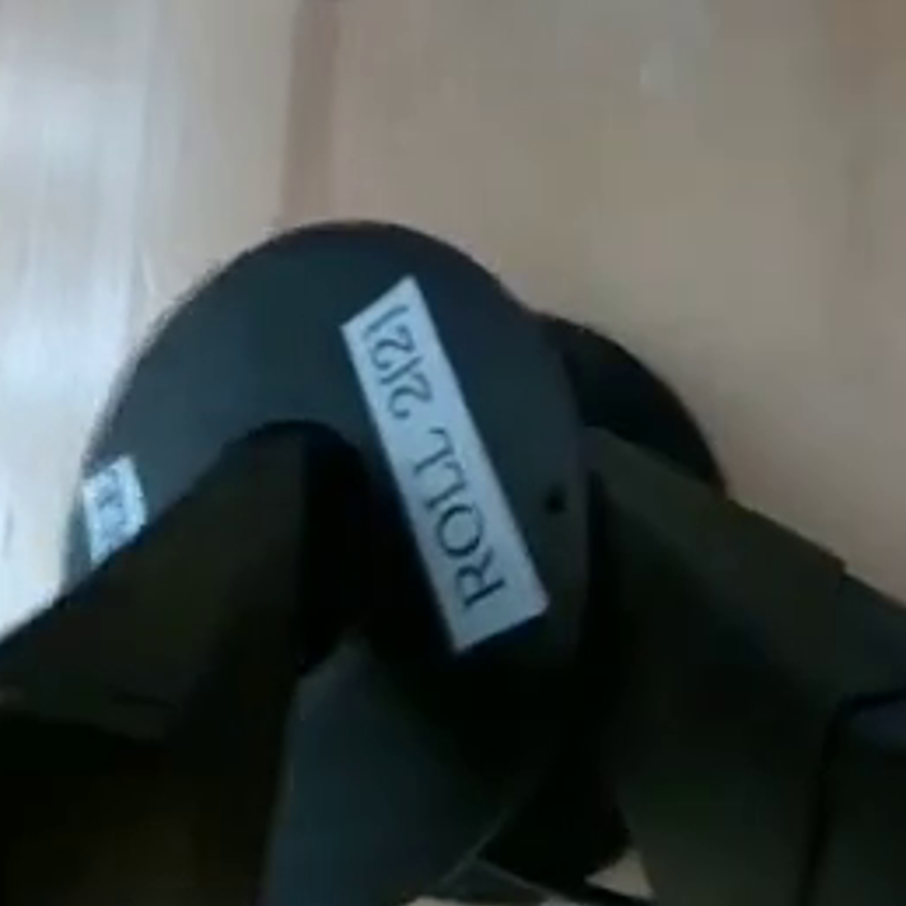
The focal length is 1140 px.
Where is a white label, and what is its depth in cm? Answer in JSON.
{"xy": [470, 547], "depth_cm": 9.6}
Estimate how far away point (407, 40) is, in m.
0.17
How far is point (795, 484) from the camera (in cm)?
11.5
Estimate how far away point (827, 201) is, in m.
0.12
